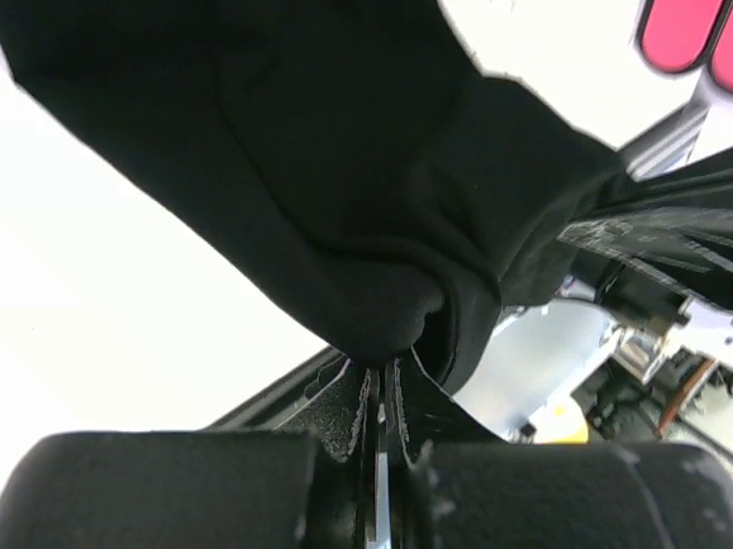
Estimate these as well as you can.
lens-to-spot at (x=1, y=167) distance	18.9cm
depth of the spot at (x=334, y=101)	23.5cm
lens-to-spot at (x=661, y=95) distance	52.6cm
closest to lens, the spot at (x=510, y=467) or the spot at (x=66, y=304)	The spot at (x=510, y=467)
